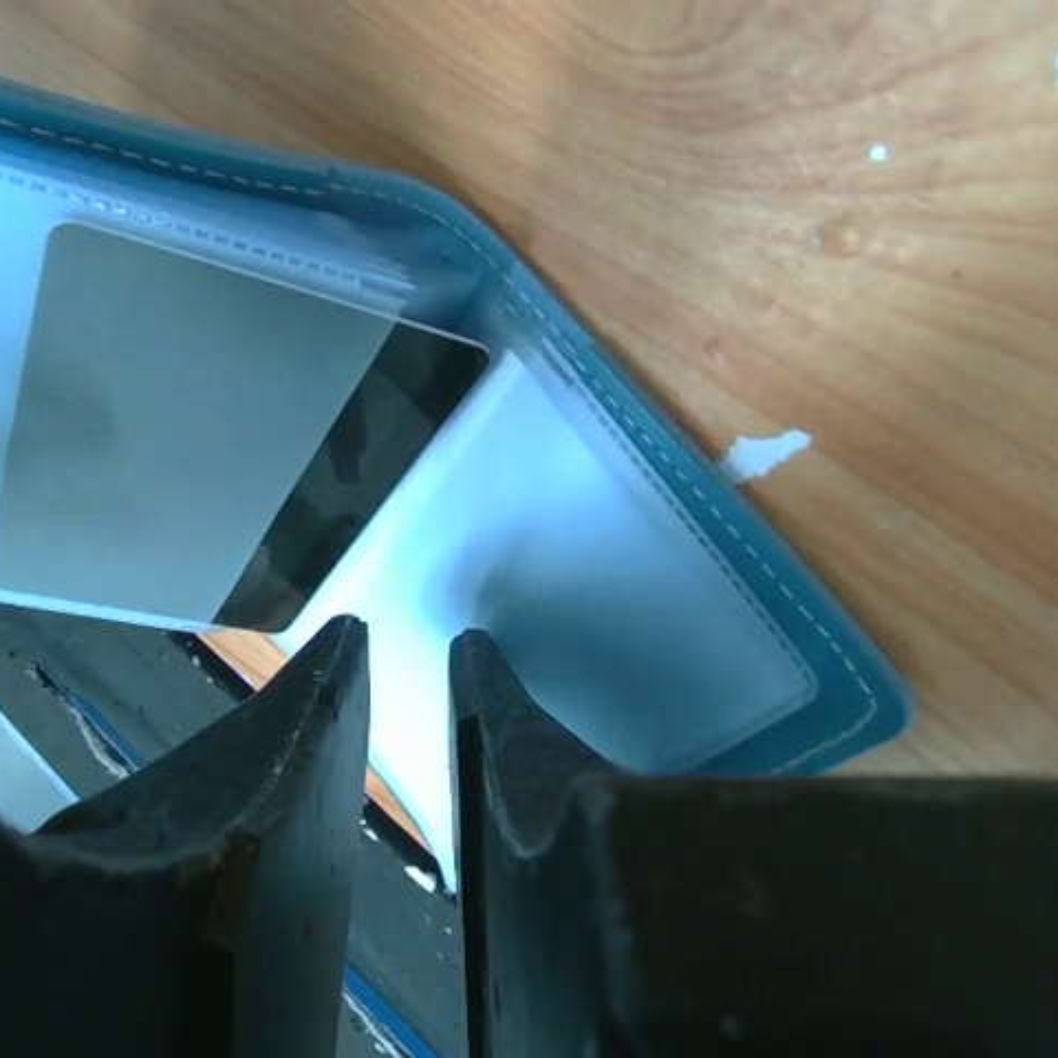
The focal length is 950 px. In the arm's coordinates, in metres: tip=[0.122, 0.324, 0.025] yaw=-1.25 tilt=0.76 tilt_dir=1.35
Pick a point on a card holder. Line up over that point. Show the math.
Card holder: pixel (560, 534)
Spot straight below the gripper: (428, 623)
Error right in the image ~ 0.023 m
Error up in the image ~ 0.025 m
Image right, in the arm's axes = (cos(yaw), sin(yaw)) = (cos(-1.25), sin(-1.25)) = (0.315, -0.949)
Image up, in the arm's axes = (-sin(yaw), cos(yaw)) = (0.949, 0.315)
Move = error right * image right + error up * image up = 0.023 * (0.315, -0.949) + 0.025 * (0.949, 0.315) = (0.031, -0.014) m
Goal = tip + move = (0.122, 0.324) + (0.031, -0.014) = (0.153, 0.310) m
Length of the move = sqrt(0.031**2 + (-0.014)**2) = 0.034 m
Lined up before the move (within 0.02 m)? 0.034 >= 0.02, so no
